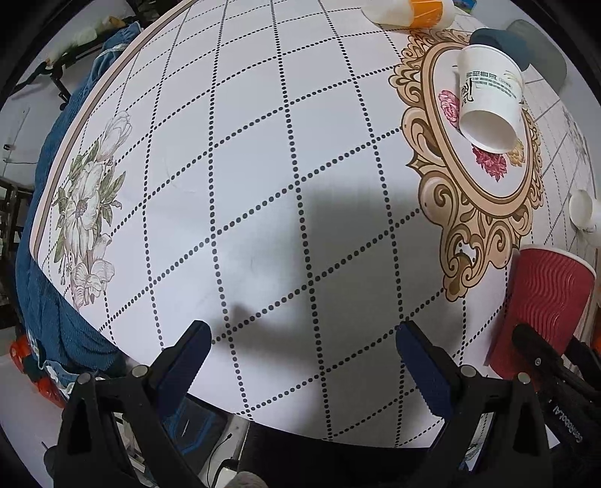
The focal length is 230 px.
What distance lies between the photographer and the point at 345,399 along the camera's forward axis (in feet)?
0.463

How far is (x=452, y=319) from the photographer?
0.470 ft

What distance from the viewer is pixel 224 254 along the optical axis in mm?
141

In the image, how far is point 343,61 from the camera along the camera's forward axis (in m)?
0.144

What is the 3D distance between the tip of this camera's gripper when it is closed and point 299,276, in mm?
25

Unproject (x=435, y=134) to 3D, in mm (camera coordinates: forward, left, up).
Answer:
(145, -107, 98)

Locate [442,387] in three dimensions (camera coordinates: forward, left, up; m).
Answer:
(0.062, -0.050, -0.048)

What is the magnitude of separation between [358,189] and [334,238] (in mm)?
37

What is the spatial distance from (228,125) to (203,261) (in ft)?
0.324

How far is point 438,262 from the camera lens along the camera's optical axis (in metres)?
0.144

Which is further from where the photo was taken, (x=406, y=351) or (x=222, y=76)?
(x=222, y=76)

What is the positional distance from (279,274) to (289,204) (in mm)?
44

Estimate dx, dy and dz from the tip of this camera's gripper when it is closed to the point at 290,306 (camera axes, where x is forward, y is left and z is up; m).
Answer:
(0.010, 0.008, 0.003)

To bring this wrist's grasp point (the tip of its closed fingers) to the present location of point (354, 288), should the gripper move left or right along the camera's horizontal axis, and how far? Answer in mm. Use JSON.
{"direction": "right", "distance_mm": 32}

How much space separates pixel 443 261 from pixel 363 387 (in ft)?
0.351

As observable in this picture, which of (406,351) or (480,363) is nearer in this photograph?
(406,351)

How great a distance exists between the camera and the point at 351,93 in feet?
0.472

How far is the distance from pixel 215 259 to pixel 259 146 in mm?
81

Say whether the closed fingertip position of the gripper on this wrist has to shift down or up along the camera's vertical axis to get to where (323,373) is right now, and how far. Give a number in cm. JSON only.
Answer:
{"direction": "down", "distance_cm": 4.5}

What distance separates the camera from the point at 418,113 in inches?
5.71

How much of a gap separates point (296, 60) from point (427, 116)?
120 millimetres

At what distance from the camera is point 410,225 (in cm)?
14.4

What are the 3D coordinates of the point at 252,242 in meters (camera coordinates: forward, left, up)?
(0.141, 0.031, 0.008)

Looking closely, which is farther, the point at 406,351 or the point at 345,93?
the point at 345,93

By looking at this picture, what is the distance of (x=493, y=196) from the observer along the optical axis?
0.146 metres
